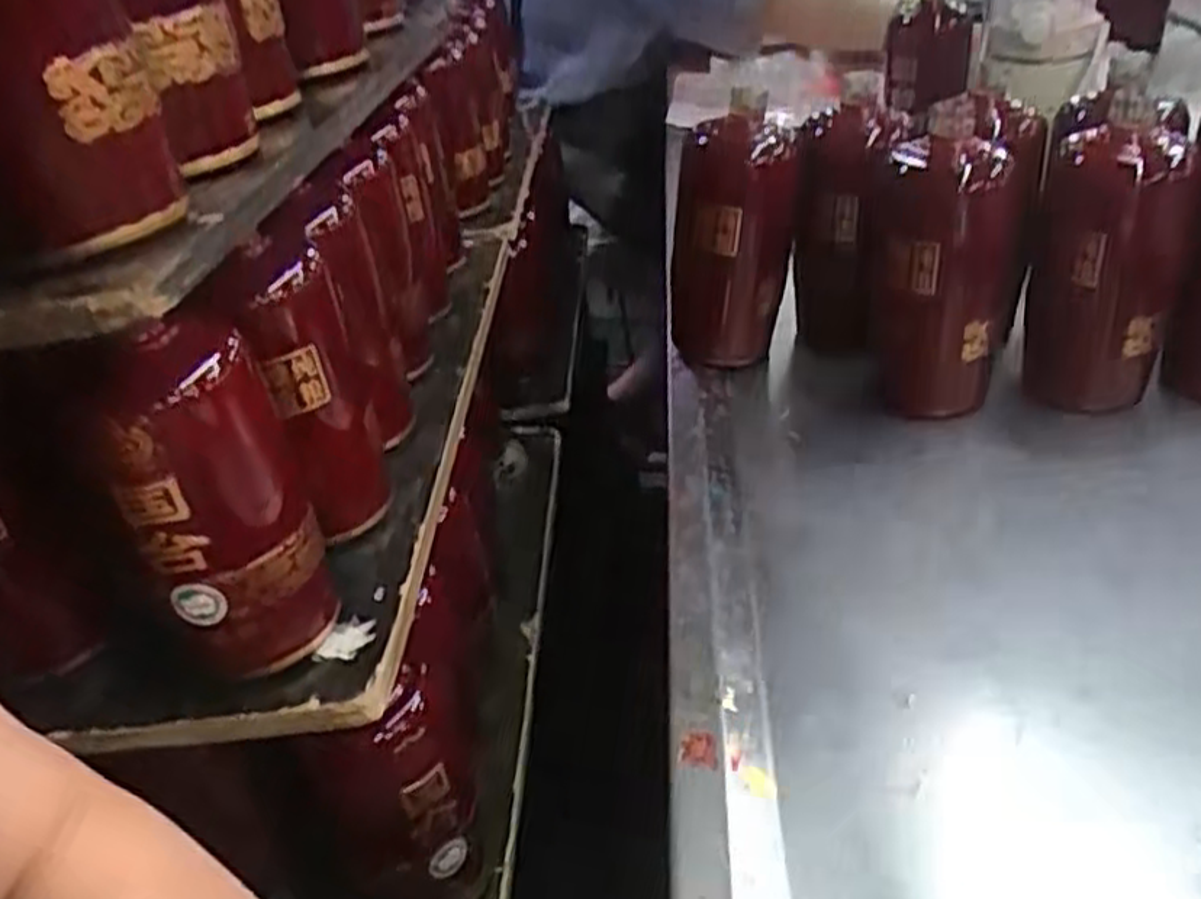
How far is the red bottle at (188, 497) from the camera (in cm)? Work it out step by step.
Edge pixels: (134, 331), (272, 674)
Actual size ≈ 16.7 cm
Size in the image = √((272 - 134)² + (674 - 331)²) = 370 px
Focal length ≈ 1000 px
Distance from the camera = focal length × actual size / size in the image = 1000 × 16.7 / 370 = 45.1 cm
